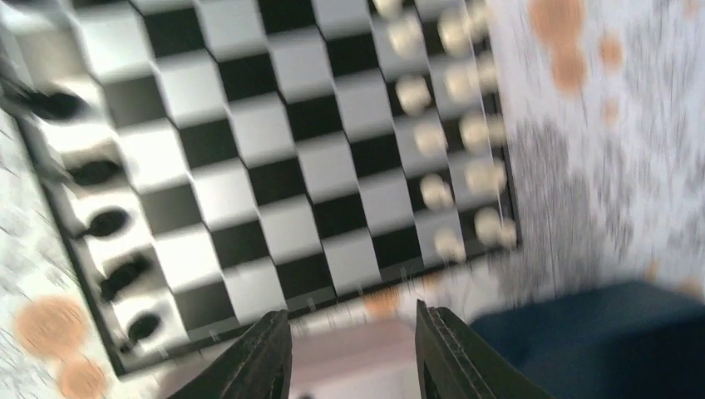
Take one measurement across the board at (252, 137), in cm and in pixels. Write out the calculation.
Real size ≈ 28.1 cm
Edges: (50, 203), (493, 59)
Apparent size = sqrt((493 - 50)^2 + (203 - 59)^2) = 466 px
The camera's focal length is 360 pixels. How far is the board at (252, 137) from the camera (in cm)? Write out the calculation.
Depth = focal length * real size / apparent size = 360 * 28.1 / 466 = 21.7 cm
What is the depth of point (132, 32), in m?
0.193
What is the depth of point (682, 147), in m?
0.297
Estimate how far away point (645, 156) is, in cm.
29.1
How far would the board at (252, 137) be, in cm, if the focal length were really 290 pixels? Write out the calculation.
Depth = focal length * real size / apparent size = 290 * 28.1 / 466 = 17.5 cm
